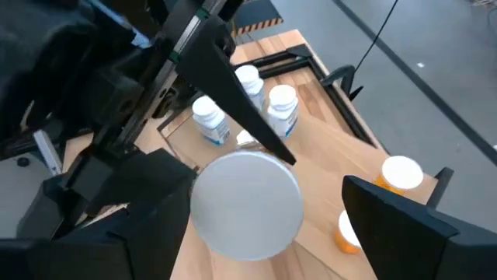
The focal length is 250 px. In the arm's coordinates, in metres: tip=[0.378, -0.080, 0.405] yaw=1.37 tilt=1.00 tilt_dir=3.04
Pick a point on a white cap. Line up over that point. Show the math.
White cap: at (244, 204)
Going straight down, the gripper lands at: (270, 184)
Gap right in the image ~ -0.011 m
Gap up in the image ~ -0.010 m
Image right, in the arm's axes = (cos(yaw), sin(yaw)) = (cos(1.37), sin(1.37)) = (0.199, 0.980)
Image up, in the arm's axes = (-sin(yaw), cos(yaw)) = (-0.980, 0.199)
Move = gap right * image right + gap up * image up = -0.011 * (0.199, 0.980) + (-0.010) * (-0.980, 0.199) = (0.008, -0.013) m
New position = tip + move = (0.378, -0.080) + (0.008, -0.013) = (0.386, -0.093) m
Length of the move = sqrt(0.008**2 + (-0.013)**2) = 0.015 m
Lined up before moving (within 0.02 m)? 0.015 < 0.02, so yes
